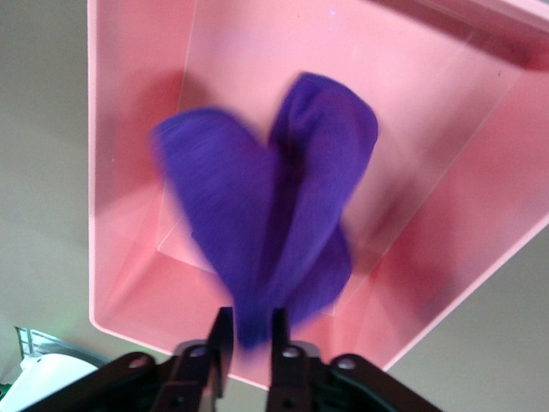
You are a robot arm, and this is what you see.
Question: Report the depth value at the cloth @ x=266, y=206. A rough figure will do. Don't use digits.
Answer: eighteen centimetres

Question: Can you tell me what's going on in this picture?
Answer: A black two-fingered gripper is holding a purple cloth above a pink plastic bin on a grey surface.

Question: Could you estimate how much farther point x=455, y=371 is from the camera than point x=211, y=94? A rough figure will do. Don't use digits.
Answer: fourteen centimetres

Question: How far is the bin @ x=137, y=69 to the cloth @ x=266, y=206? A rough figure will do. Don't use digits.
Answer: eleven centimetres

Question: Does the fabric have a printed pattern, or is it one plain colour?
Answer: One plain colour

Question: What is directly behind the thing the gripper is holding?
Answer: A pink bin

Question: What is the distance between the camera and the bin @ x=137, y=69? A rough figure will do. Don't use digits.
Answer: twenty centimetres

